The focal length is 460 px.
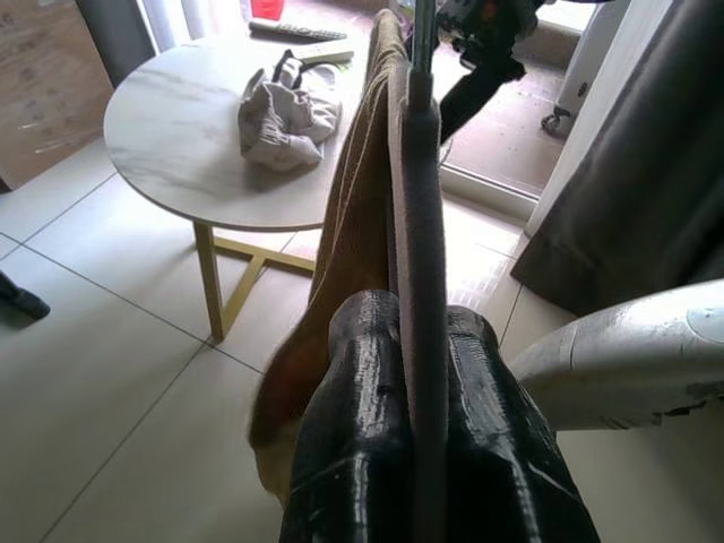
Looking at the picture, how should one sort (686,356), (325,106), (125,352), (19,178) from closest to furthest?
(686,356) → (325,106) → (125,352) → (19,178)

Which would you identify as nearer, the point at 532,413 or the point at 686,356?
the point at 532,413

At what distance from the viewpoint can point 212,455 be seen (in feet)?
2.746

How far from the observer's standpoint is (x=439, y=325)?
0.204 feet

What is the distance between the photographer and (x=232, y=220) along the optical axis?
55.9 cm

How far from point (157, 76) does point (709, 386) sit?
817 millimetres

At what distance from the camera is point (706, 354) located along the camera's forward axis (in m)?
0.297

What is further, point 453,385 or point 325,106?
point 325,106

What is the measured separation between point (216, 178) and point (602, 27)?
123.9 centimetres

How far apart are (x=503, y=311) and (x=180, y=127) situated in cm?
80.3

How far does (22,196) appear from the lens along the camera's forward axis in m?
1.142

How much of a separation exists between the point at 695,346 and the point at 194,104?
69.3cm

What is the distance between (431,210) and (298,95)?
2.086ft

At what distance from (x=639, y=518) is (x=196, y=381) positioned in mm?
887

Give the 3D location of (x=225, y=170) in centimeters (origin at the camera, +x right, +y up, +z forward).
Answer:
(-18.5, 13.4, 60.2)

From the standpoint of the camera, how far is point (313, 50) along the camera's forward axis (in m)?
0.783

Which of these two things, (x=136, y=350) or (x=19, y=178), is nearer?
(x=136, y=350)

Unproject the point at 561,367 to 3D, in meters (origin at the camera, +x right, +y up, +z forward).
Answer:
(0.174, -0.085, 0.393)

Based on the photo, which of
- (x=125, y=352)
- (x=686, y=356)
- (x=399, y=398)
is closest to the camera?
(x=399, y=398)

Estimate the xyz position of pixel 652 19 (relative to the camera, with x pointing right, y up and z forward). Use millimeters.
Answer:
(478, 416, 736)

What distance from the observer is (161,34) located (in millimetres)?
1062

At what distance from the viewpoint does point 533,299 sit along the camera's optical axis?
1.105 meters

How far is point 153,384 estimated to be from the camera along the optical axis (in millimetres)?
888
